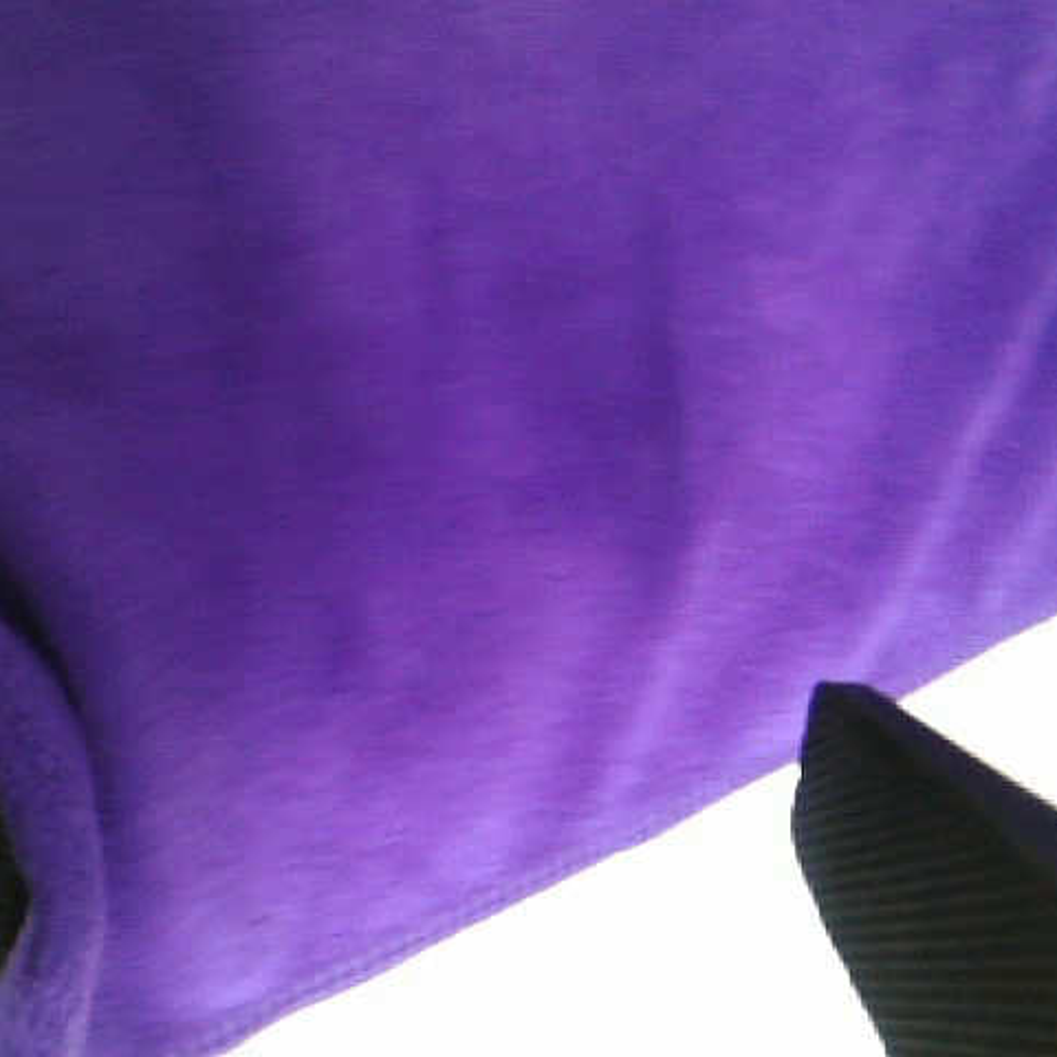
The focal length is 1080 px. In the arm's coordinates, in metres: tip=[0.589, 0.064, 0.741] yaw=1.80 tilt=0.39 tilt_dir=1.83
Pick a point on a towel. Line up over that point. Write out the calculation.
Towel: at (423, 397)
Spot straight below the gripper: (379, 715)
Error right in the picture ~ 0.006 m
Error up in the picture ~ 0.039 m
Picture right, in the arm's axes = (cos(yaw), sin(yaw)) = (cos(1.80), sin(1.80)) = (-0.227, 0.974)
Picture up, in the arm's axes = (-sin(yaw), cos(yaw)) = (-0.974, -0.227)
Move = error right * picture right + error up * picture up = 0.006 * (-0.227, 0.974) + 0.039 * (-0.974, -0.227) = (-0.039, -0.003) m
New position = tip + move = (0.589, 0.064) + (-0.039, -0.003) = (0.550, 0.061) m
Length of the move = sqrt((-0.039)**2 + (-0.003)**2) = 0.039 m
Lined up before the move (within 0.02 m)? 0.039 >= 0.02, so no
